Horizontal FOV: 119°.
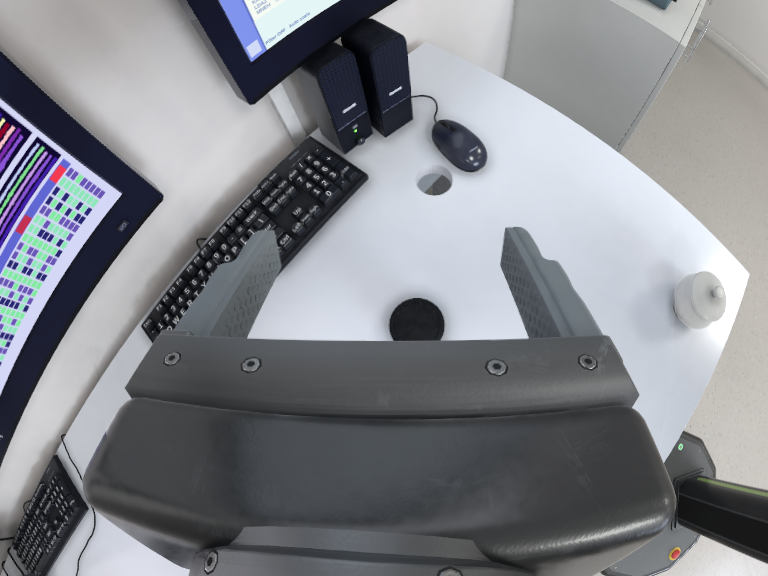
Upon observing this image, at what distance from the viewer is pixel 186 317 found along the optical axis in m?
0.108

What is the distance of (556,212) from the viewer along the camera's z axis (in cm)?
53.6

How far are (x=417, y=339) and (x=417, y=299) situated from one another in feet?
0.181

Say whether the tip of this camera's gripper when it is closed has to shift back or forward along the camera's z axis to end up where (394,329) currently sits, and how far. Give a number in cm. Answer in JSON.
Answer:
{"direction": "forward", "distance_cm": 33.6}

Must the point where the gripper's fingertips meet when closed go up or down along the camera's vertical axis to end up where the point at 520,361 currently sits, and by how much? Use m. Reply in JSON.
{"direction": "down", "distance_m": 0.033}

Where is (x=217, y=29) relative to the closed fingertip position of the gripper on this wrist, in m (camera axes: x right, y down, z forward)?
(-0.176, -0.251, 0.131)

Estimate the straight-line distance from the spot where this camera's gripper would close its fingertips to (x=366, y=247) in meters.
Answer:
0.398

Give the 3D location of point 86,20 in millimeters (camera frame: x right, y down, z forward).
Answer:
(-318, -286, 229)

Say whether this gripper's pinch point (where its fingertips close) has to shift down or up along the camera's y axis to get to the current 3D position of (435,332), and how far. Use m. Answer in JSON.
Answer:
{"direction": "down", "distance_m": 0.078}

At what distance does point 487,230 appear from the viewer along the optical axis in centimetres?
54.1

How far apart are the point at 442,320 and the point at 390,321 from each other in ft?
0.231

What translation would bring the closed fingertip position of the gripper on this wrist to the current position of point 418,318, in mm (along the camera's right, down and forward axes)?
(44, 60, 336)

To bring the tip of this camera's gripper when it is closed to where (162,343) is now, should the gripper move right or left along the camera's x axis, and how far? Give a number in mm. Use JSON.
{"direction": "left", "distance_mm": 56}

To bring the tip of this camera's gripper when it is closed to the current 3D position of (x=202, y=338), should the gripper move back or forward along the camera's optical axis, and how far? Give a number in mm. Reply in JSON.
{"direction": "back", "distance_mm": 82}

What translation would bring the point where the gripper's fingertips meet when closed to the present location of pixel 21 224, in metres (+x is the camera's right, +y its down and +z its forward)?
(-0.372, -0.046, 0.082)

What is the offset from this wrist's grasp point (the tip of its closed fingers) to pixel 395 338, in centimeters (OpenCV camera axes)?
(1.3, 8.6, 33.2)

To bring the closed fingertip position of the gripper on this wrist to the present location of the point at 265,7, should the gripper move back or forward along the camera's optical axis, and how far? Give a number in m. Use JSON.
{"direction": "forward", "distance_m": 0.155}

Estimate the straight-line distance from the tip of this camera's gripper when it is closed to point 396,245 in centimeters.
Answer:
39.2

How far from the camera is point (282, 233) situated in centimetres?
55.3

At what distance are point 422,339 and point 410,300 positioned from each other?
0.185 feet
